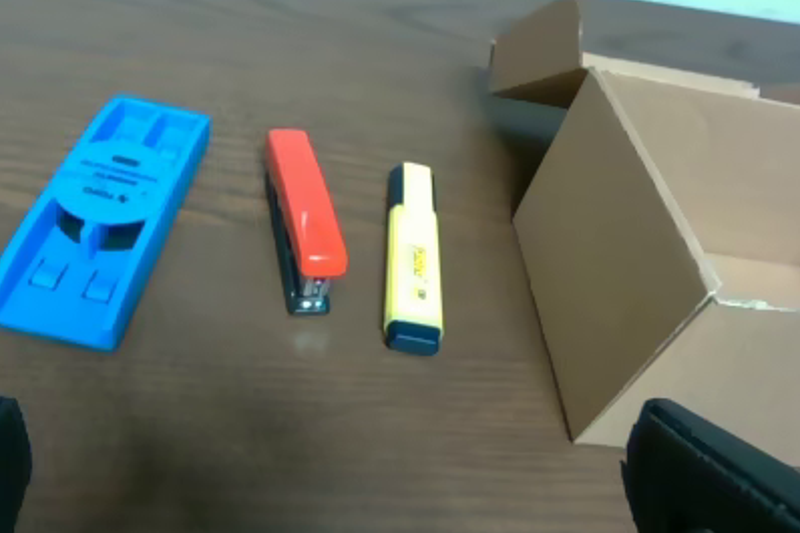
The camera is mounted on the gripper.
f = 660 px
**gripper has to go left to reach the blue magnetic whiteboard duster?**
yes

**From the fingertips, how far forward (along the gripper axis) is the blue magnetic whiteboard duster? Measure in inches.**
6.4 in

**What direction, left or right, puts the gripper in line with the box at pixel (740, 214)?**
right

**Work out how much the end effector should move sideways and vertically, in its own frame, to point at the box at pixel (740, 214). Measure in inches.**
8.5 in right / 3.1 in down

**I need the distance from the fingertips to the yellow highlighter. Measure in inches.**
8.2 in

